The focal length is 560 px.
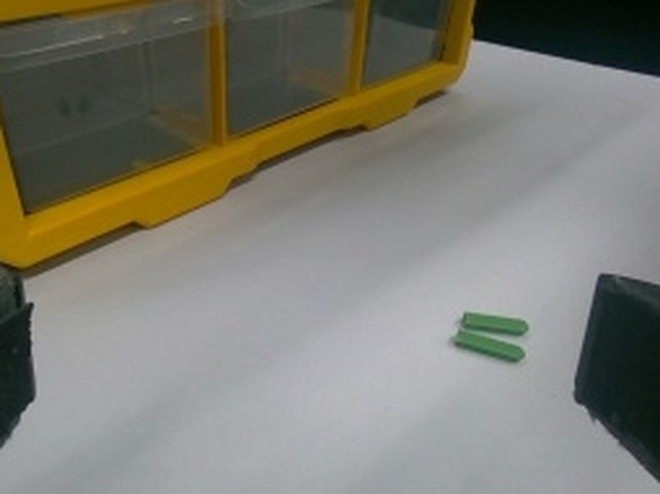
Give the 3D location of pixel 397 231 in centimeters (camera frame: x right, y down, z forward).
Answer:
(3.4, -0.8, 30.1)

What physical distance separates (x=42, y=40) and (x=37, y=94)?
2.5 centimetres

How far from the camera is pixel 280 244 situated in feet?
0.922

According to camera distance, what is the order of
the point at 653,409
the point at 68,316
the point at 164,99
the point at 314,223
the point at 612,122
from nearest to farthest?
1. the point at 653,409
2. the point at 68,316
3. the point at 164,99
4. the point at 314,223
5. the point at 612,122

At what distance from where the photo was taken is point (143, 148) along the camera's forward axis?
0.902 ft

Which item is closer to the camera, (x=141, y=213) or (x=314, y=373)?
(x=314, y=373)

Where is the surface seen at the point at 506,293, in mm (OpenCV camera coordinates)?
(78, 21, 266)

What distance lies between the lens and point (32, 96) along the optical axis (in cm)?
21.6

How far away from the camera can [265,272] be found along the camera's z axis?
26.2cm

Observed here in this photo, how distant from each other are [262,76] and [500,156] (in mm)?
166

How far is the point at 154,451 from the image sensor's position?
178 millimetres

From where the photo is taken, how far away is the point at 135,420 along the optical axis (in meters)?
0.187

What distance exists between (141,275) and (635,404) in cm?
21.7

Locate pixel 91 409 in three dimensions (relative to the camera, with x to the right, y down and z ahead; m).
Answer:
(-0.084, 0.058, 0.188)

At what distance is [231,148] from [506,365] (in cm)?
18.0

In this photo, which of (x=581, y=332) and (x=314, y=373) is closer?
(x=314, y=373)

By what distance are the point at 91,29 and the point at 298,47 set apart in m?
0.144

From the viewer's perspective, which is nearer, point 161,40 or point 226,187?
point 161,40

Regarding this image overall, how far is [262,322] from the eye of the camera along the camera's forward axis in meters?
0.234

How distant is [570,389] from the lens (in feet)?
0.726

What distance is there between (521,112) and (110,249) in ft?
1.083

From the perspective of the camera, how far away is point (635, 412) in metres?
0.074

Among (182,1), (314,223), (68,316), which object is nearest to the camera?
(68,316)
